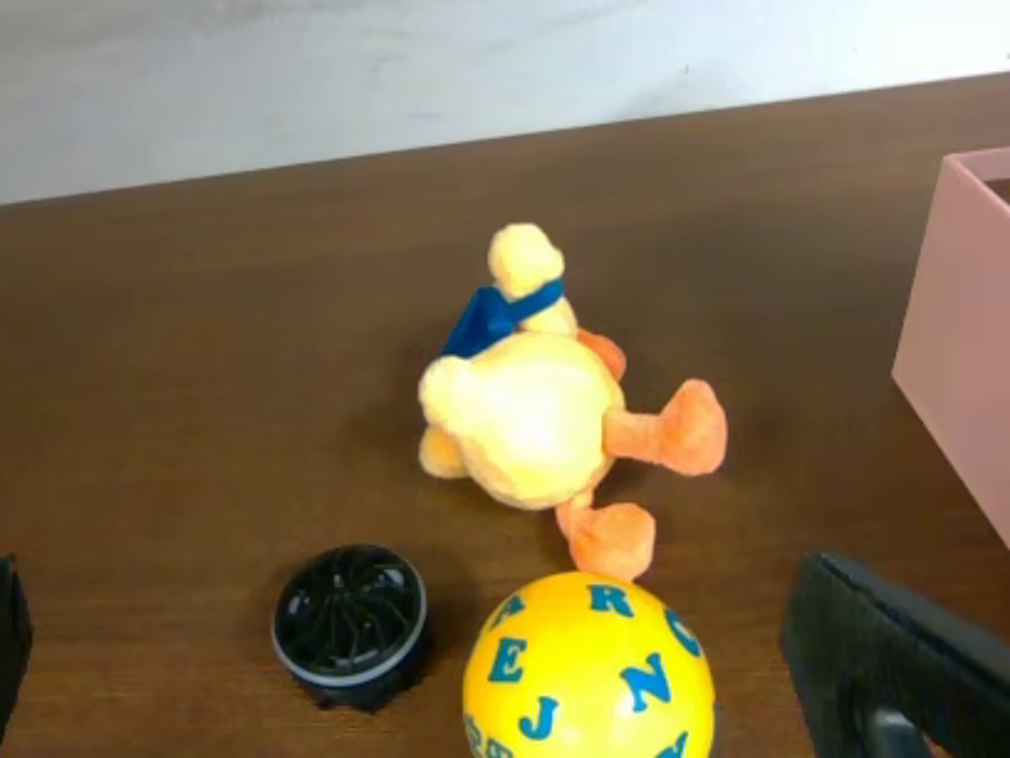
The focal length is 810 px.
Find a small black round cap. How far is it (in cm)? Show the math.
Location: (350, 622)
Edges: (351, 546), (351, 704)
Span in the image = 704 - 546 = 158 px
True span ~ 5.1 cm
Distance from the camera = focal length * true span / span in the image = 810 * 5.1 / 158 = 26.1 cm
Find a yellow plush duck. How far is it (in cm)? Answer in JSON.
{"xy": [533, 427], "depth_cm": 28.5}
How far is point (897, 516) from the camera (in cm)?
28.7
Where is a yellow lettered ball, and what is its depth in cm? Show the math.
Location: (587, 675)
Edges: (469, 665), (706, 665)
Span in the image = 706 - 469 = 237 px
True span ~ 6.4 cm
Distance from the camera = focal length * true span / span in the image = 810 * 6.4 / 237 = 21.9 cm
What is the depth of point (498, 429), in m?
0.286
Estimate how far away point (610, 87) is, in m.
0.590
